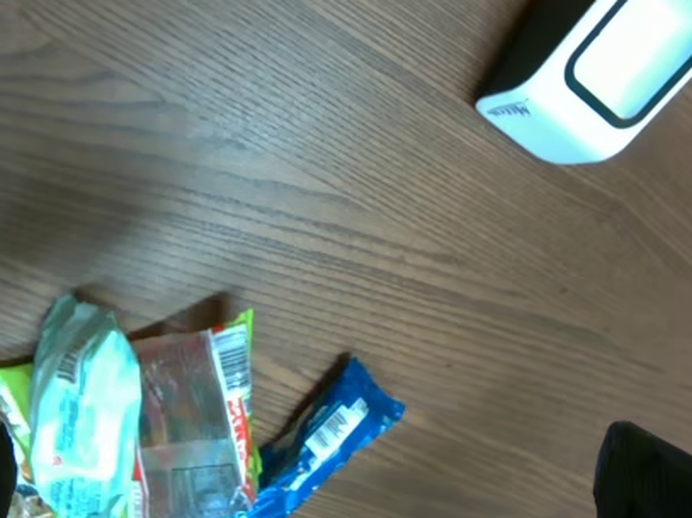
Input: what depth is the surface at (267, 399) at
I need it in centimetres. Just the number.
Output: 38.8
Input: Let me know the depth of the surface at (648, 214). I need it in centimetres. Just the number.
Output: 48.6
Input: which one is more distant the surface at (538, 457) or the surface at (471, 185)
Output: surface at (538, 457)
